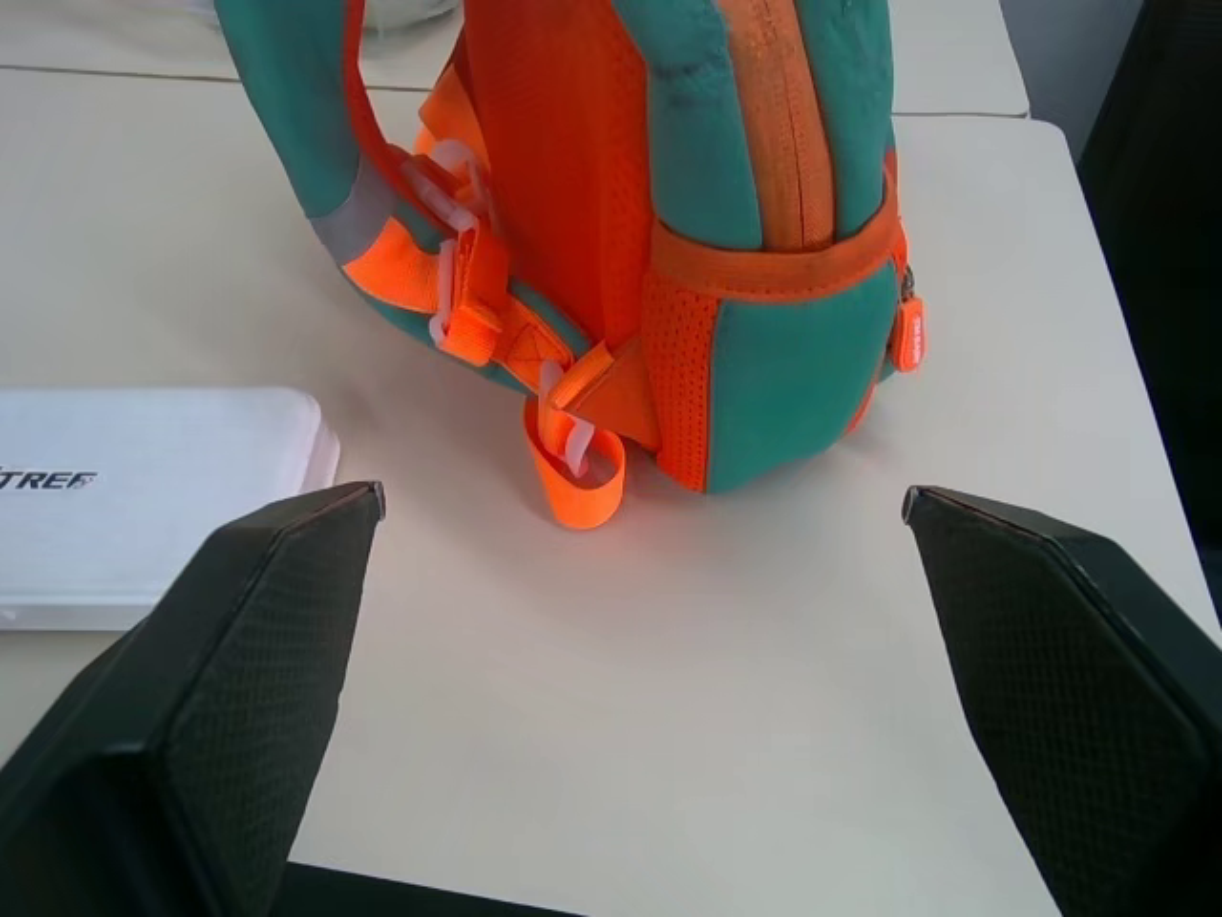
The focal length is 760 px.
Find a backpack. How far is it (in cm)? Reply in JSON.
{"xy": [743, 228], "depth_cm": 17.0}
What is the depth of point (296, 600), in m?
0.074
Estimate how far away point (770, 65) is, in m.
0.149
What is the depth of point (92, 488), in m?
0.241
